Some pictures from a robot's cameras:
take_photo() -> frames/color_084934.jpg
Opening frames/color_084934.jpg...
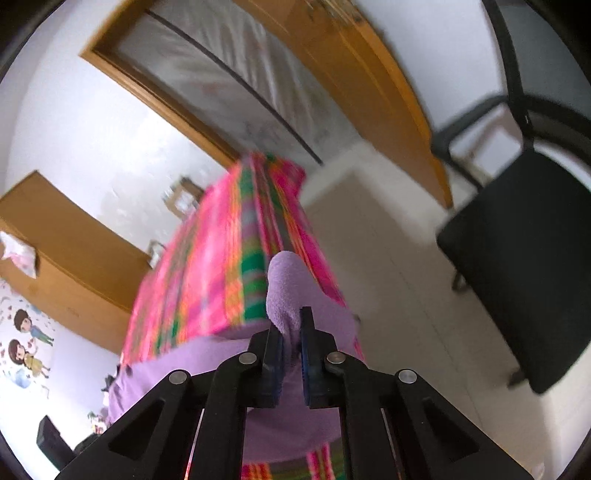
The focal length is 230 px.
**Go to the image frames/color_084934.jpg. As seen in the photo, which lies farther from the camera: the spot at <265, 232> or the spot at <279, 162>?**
the spot at <279, 162>

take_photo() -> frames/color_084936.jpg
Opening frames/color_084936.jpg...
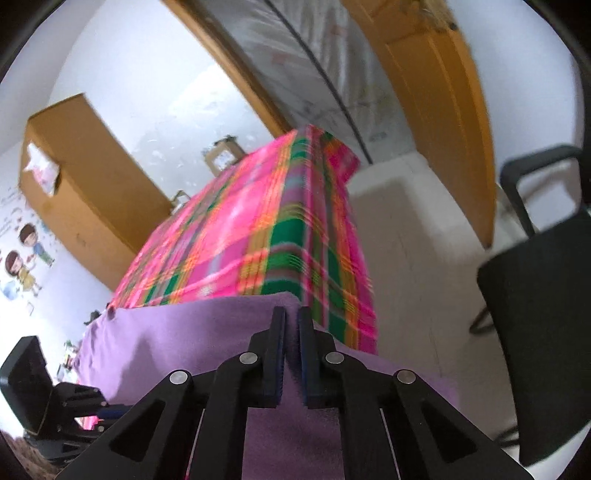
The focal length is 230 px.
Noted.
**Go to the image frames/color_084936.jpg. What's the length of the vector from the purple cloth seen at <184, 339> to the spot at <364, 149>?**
1.68 m

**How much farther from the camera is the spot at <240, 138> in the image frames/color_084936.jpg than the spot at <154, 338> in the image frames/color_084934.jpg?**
0.83 m

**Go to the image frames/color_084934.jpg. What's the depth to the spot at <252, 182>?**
0.45 m

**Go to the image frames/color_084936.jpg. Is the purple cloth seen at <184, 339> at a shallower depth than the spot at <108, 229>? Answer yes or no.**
yes

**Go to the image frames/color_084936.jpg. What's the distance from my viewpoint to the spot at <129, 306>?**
0.40 m

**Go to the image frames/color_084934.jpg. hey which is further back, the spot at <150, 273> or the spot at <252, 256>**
the spot at <150, 273>

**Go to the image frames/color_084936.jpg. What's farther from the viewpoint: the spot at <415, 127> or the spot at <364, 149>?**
the spot at <364, 149>

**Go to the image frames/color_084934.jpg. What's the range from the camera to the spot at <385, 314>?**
0.82 m

